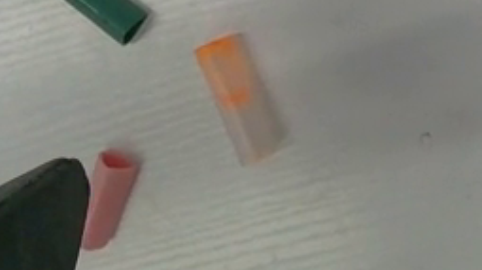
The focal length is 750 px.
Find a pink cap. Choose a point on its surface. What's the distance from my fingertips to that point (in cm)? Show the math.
Where the fingertips would meet: at (298, 173), depth ≈ 14.9 cm
Pink cap: at (114, 180), depth ≈ 23.2 cm
Ahead = object depth - fingertip depth = 23.2 - 14.9 = 8.3 cm
Right of the fingertips ≈ -6.0 cm
Down from the fingertips ≈ 1.3 cm
Distance = √(ahead² + right² + down²) = √(8.3² + (-6.0)² + 1.3²) = 10.3 cm
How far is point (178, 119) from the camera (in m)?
0.232
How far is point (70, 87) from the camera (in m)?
0.234
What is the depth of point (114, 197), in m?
0.234
